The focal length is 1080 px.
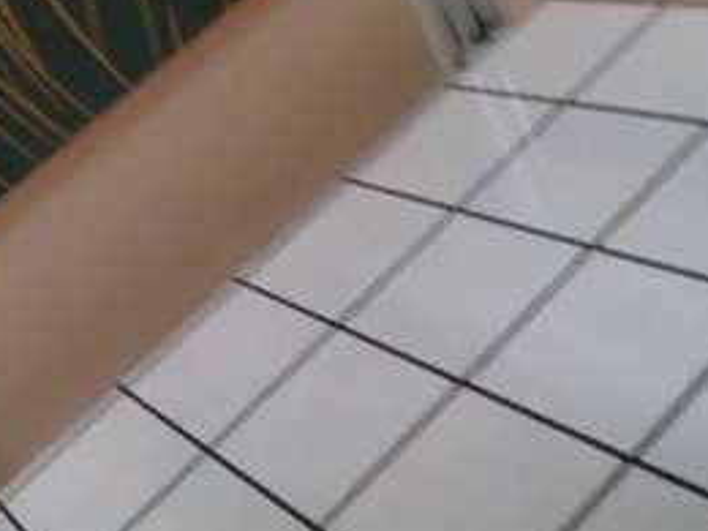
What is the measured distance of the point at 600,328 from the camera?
51.5 cm

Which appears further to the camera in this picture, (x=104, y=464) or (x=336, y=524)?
(x=104, y=464)

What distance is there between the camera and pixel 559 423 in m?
0.481

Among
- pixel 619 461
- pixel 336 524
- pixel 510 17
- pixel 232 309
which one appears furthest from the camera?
pixel 510 17

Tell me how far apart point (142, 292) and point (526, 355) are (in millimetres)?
304

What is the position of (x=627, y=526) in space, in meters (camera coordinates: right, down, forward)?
(0.106, 0.102, 0.426)

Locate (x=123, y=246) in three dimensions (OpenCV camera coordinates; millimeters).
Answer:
(-154, -13, 711)

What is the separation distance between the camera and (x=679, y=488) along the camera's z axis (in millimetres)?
430

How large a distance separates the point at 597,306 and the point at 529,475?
10.1 centimetres

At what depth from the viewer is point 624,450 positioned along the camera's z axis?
0.455m

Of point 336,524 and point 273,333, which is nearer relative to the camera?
point 336,524

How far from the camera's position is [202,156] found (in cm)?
73.5

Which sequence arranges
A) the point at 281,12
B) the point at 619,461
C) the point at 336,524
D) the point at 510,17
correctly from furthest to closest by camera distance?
the point at 510,17, the point at 281,12, the point at 336,524, the point at 619,461

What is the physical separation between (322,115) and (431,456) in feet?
1.165

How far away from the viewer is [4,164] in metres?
0.652

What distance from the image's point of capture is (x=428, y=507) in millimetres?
473

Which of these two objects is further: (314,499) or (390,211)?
(390,211)

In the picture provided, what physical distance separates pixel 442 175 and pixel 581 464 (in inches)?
10.04

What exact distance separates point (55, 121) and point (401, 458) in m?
0.322

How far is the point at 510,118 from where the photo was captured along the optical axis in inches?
26.98

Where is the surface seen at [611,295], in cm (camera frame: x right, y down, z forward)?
(12.1, 1.5, 52.9)

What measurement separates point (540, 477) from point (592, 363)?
0.066 meters

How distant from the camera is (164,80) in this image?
707 millimetres
